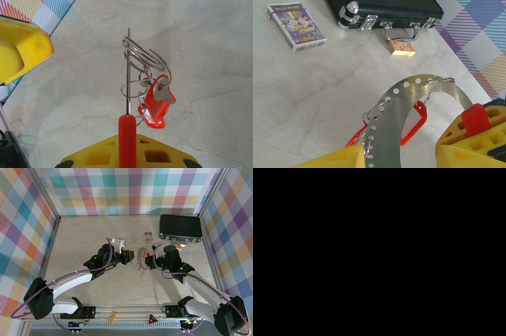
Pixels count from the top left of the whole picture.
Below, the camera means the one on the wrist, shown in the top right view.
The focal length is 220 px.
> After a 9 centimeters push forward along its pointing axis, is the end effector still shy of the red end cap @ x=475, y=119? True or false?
False.
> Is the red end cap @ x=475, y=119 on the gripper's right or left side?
Confirmed: right.
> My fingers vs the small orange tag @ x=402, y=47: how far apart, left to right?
Best guess: 0.8 centimeters to the right.
